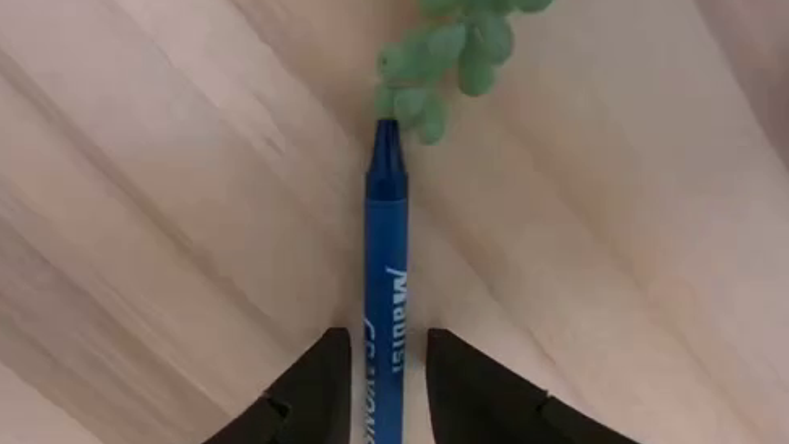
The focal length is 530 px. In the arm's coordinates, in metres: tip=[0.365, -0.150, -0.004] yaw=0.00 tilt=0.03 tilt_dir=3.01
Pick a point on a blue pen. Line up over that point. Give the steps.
Blue pen: pixel (386, 315)
Where the gripper would land: (395, 348)
Error right in the picture ≈ -0.003 m
Error up in the picture ≈ 0.013 m
Picture right, in the arm's axes = (cos(yaw), sin(yaw)) = (cos(0.00), sin(0.00)) = (1.000, 0.000)
Picture up, in the arm's axes = (-sin(yaw), cos(yaw)) = (0.000, 1.000)
Move = error right × picture right + error up × picture up = -0.003 × (1.000, 0.000) + 0.013 × (0.000, 1.000) = (-0.003, 0.013) m
Goal = tip + move = (0.365, -0.150) + (-0.003, 0.013) = (0.362, -0.137) m
Distance to move = √((-0.003)² + 0.013²) = 0.013 m
Lined up before the move (within 0.02 m)? 0.013 < 0.02, so yes
